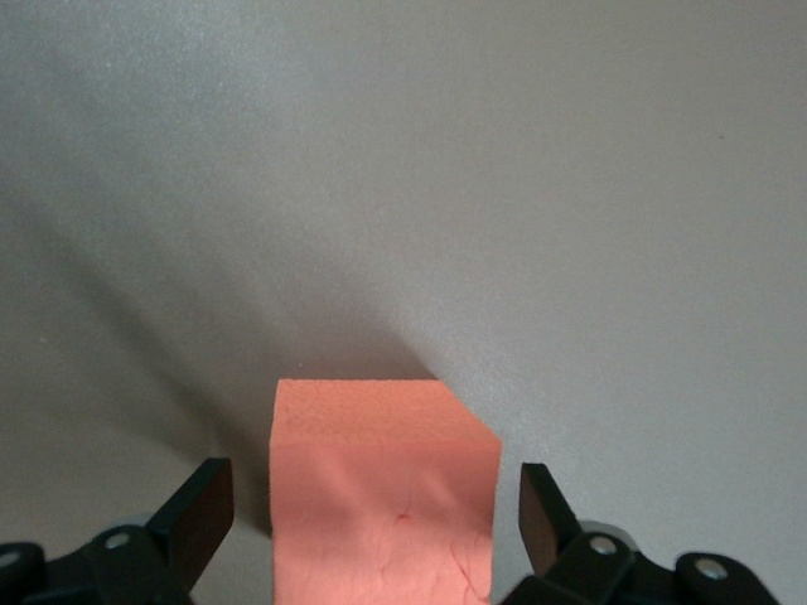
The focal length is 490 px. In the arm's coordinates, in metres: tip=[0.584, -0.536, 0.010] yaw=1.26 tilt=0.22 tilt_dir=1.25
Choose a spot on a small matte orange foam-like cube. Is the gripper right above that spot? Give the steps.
Small matte orange foam-like cube: at (385, 466)
Spot straight below the gripper: (376, 492)
Error right in the picture ≈ -0.004 m
Error up in the picture ≈ 0.028 m
Picture right, in the arm's axes = (cos(yaw), sin(yaw)) = (cos(1.26), sin(1.26)) = (0.306, 0.952)
Picture up, in the arm's axes = (-sin(yaw), cos(yaw)) = (-0.952, 0.306)
Move = error right × picture right + error up × picture up = -0.004 × (0.306, 0.952) + 0.028 × (-0.952, 0.306) = (-0.028, 0.005) m
Goal = tip + move = (0.584, -0.536) + (-0.028, 0.005) = (0.556, -0.531) m
Distance to move = √((-0.028)² + 0.005²) = 0.028 m
Lined up (within 0.02 m)? 0.028 ≥ 0.02, so no
